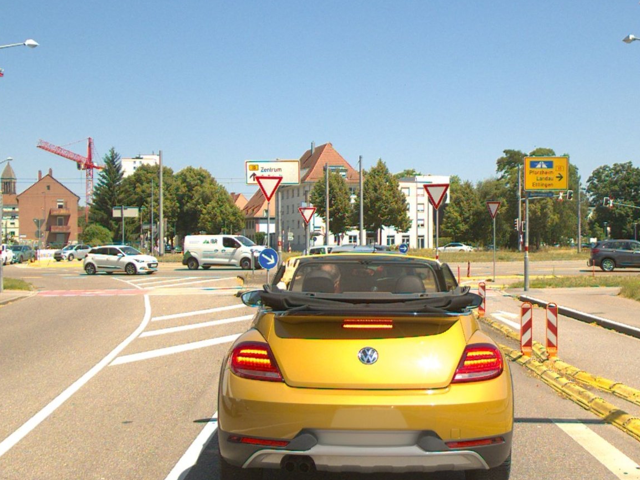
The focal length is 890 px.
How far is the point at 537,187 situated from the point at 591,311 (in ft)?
37.5

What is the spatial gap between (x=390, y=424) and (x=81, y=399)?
5.24 m

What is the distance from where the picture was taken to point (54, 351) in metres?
13.9

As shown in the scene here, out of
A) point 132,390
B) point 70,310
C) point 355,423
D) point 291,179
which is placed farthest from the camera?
point 291,179

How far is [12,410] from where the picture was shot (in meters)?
8.74

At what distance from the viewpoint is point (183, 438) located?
7166mm

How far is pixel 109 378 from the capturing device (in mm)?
10686

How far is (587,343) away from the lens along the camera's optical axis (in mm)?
14091

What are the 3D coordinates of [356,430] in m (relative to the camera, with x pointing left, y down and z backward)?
(-0.19, 0.95, -4.68)

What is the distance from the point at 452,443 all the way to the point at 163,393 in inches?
205

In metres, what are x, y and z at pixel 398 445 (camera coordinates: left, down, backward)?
(-0.41, 1.04, -4.72)

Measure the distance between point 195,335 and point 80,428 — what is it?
25.2ft

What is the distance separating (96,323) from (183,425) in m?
11.8

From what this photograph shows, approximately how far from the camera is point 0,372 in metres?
11.6

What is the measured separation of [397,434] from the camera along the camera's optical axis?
471 cm

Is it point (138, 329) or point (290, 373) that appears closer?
point (290, 373)

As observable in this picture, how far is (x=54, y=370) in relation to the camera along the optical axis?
38.3 feet

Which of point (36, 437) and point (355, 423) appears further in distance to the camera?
point (36, 437)

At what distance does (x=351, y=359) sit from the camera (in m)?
4.95

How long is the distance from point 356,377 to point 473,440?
720 millimetres

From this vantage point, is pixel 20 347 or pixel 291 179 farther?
pixel 291 179

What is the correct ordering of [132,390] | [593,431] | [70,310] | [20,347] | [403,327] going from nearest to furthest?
[403,327]
[593,431]
[132,390]
[20,347]
[70,310]

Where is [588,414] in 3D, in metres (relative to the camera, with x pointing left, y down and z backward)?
(-2.47, 1.53, -8.08)
